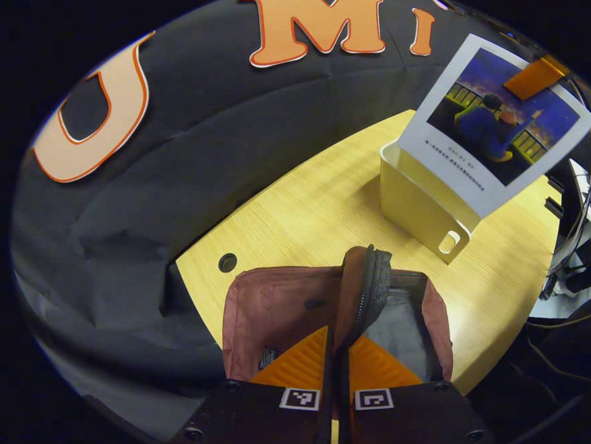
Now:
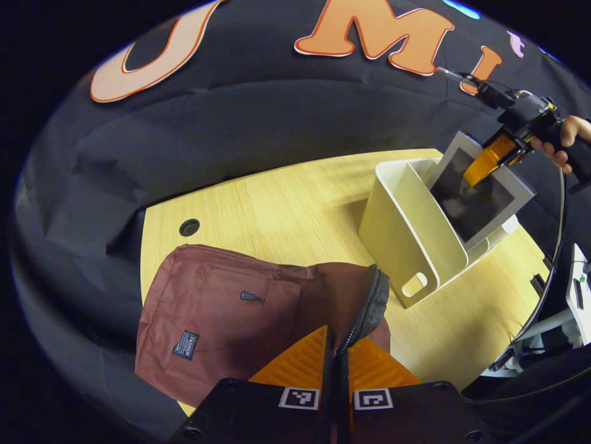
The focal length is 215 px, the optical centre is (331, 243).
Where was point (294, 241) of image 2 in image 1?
[331, 238]
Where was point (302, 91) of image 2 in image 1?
[275, 102]
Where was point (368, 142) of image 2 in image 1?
[350, 125]
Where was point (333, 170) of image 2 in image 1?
[332, 161]
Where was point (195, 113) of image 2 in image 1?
[184, 157]
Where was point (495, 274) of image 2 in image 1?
[512, 209]
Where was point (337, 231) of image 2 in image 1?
[363, 217]
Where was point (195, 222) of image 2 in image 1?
[229, 255]
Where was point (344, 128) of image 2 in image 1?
[325, 121]
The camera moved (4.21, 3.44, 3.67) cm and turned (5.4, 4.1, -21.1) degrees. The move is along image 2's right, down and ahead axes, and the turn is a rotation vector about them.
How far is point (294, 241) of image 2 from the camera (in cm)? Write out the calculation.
Match in image 1: (331, 238)
Lens distortion: small
With the camera's turn undone = (331, 238) rotated by (-5.4, -4.1, 21.1) degrees = (314, 255)
Shift in x = 314 − 294 = 20 px
Pixels from centre = 314 − 331 = -17 px
Depth = (focal length × move right − pixels from centre × move ahead) / shift = (215 × 4.21 − (-17) × 3.67) / 20 = (905.15 − (-62.39)) / 20 = 967.54 / 20 = 48.4 cm
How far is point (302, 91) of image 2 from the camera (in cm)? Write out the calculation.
Match in image 1: (275, 102)
Lens distortion: too large to triangulate
Depth by eye ≈ 35.1 cm
